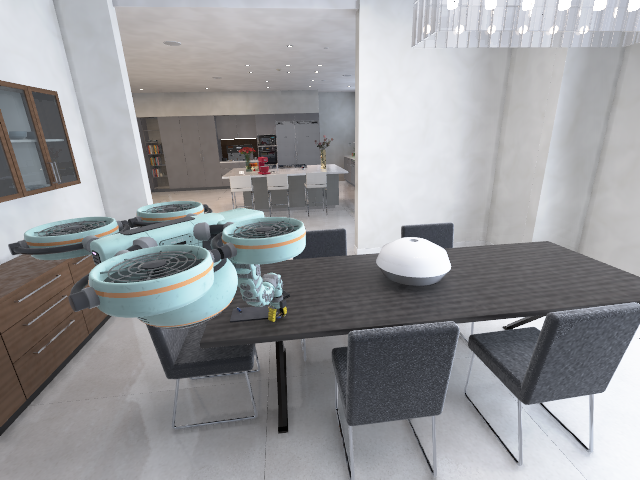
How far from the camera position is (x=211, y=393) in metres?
2.211

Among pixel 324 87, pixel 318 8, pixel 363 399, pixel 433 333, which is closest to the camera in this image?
pixel 433 333

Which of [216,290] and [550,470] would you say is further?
[550,470]

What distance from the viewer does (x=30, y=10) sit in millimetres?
2944

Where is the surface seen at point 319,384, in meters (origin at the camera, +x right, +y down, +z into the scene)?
(-0.004, 1.019, 2.260)

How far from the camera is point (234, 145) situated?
35.418 ft

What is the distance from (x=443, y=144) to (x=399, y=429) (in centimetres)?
357.1

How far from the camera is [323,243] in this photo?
269.5cm

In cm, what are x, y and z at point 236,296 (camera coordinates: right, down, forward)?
(-51.0, 34.5, 195.7)

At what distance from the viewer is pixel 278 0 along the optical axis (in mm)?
3587

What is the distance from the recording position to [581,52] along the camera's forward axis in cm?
327.2

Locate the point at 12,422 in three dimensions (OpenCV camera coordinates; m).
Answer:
(-1.943, 1.153, 2.024)

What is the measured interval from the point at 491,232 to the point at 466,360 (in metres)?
2.778

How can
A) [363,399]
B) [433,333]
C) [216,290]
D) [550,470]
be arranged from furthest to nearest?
[550,470] → [363,399] → [433,333] → [216,290]

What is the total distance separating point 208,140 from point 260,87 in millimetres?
2437

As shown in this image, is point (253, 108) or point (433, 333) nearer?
point (433, 333)

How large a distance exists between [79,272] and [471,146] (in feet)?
15.220

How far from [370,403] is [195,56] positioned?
625.0 cm

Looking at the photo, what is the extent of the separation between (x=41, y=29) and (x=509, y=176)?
17.727 feet

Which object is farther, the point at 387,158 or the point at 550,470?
the point at 387,158

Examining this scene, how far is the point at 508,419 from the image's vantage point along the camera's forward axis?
1.942 m

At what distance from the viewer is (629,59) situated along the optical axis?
3278 millimetres

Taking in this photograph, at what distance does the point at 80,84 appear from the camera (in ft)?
11.499
